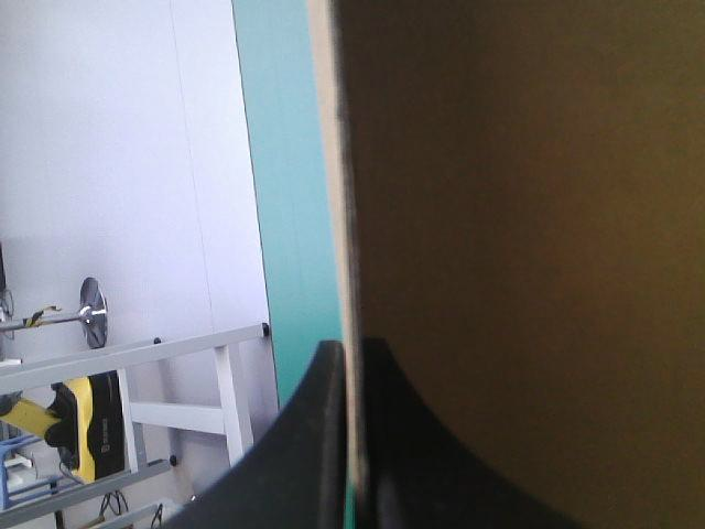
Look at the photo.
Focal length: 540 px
> Along the viewing direction, how far away is the spot at (121,277)?
roughly 2.5 meters
> Please identify which of the spot at (305,477) and the spot at (149,18) is nearest the camera.
the spot at (305,477)
> I'd like the distance from the camera to the spot at (114,125).
roughly 2.4 meters
> Is the spot at (215,109) further back in the scene than the spot at (315,198)?
yes
> Depth estimate for the spot at (182,202), please.
roughly 2.0 meters
> Estimate the real-world distance between the spot at (215,109) and the spot at (305,477).
roughly 1.8 meters
> Measure the straight-line distance from the spot at (121,277) to the spot at (315,198).
roughly 2.3 meters
> how far is the spot at (182,202) from the spot at (149,18) in real life
roughly 0.7 meters
